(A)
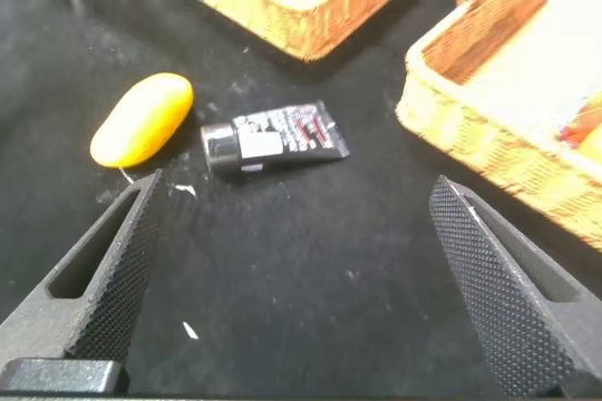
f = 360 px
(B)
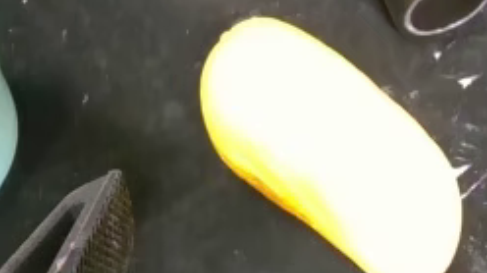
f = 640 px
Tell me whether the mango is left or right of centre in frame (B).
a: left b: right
b

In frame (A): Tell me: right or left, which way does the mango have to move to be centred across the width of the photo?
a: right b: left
a

